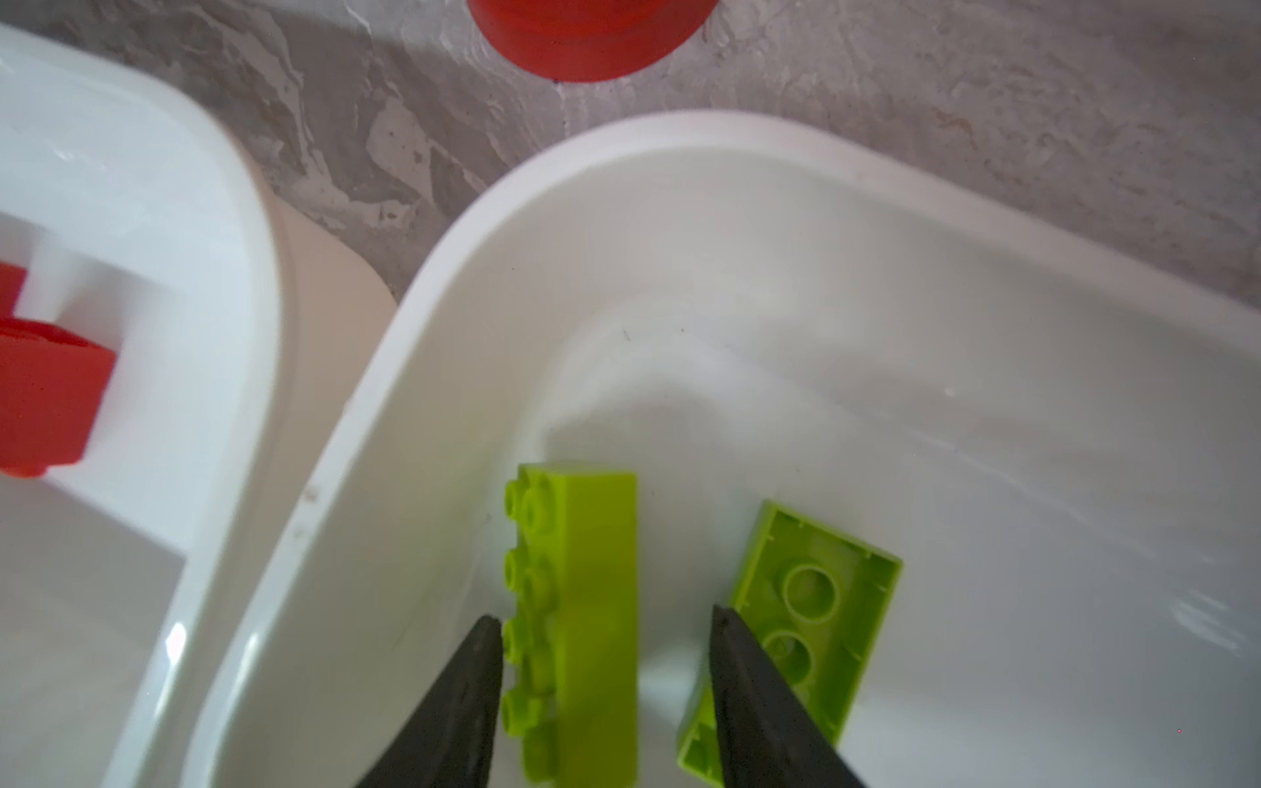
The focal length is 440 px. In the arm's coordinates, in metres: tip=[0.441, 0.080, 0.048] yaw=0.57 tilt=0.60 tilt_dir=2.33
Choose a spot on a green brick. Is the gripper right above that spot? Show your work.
Green brick: at (593, 546)
Spot straight below the gripper: (612, 633)
Error right in the image ≈ -0.004 m
Error up in the image ≈ 0.018 m
Image right, in the arm's axes = (cos(yaw), sin(yaw)) = (cos(0.57), sin(0.57)) = (0.842, 0.540)
Image up, in the arm's axes = (-sin(yaw), cos(yaw)) = (-0.540, 0.842)
Move = error right · image right + error up · image up = -0.004 · (0.842, 0.540) + 0.018 · (-0.540, 0.842) = (-0.013, 0.013) m
New position = tip + move = (0.441, 0.080) + (-0.013, 0.013) = (0.428, 0.093) m
Length of the move = √((-0.013)² + 0.013²) = 0.018 m
Lined up (within 0.02 m)? 0.018 < 0.02, so yes
